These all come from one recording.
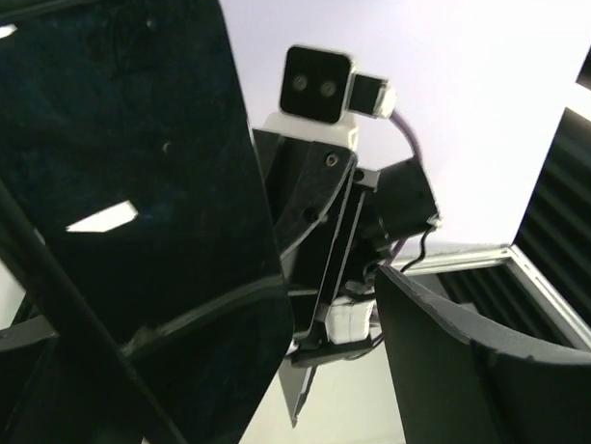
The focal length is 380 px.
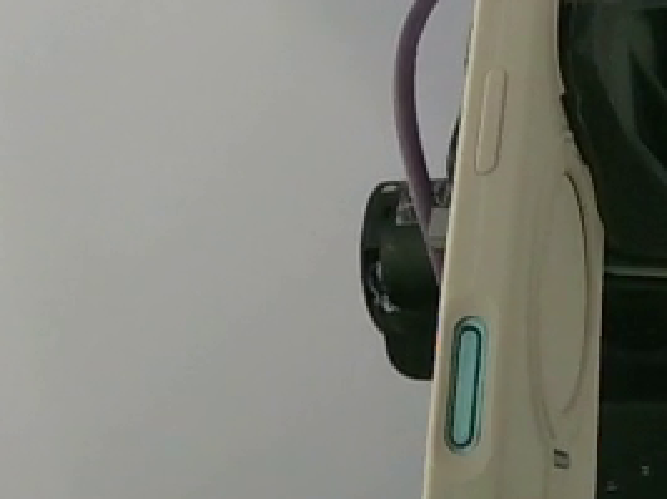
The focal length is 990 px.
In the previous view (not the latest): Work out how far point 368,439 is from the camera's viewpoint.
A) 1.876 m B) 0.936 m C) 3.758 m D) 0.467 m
A) 1.876 m
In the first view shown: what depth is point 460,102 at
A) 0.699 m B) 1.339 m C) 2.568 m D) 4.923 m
A) 0.699 m
